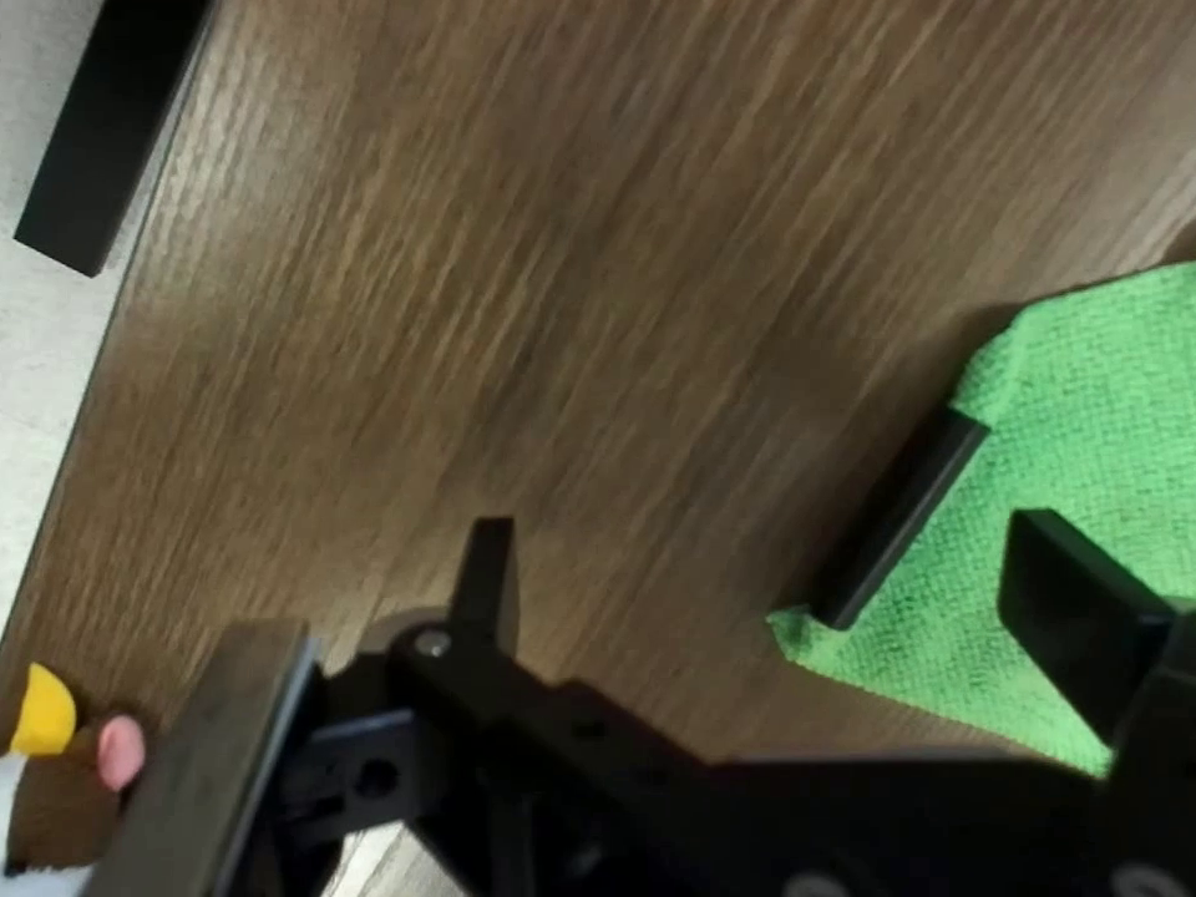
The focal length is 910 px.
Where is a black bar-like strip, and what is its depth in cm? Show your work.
Location: (901, 522)
Opposite edges: (818, 621), (964, 413)
Size in the image = sqrt((964 - 818)**2 + (621 - 413)**2) = 254 px
Real size ~ 5.0 cm
Depth = focal length * real size / size in the image = 910 * 5.0 / 254 = 17.9 cm
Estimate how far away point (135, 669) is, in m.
0.192
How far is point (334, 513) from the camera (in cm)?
18.0
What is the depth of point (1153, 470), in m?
0.181
